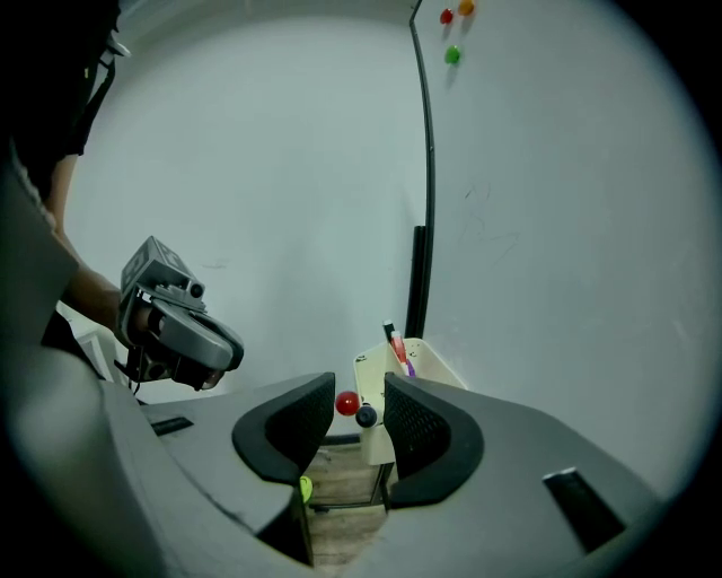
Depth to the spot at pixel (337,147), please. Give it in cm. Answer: 56.4 cm.
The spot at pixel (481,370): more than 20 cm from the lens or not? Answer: No.
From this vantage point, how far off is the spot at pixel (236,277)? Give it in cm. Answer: 59.3 cm.
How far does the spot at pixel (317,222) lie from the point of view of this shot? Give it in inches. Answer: 24.0 in.
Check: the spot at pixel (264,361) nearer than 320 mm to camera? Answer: No.
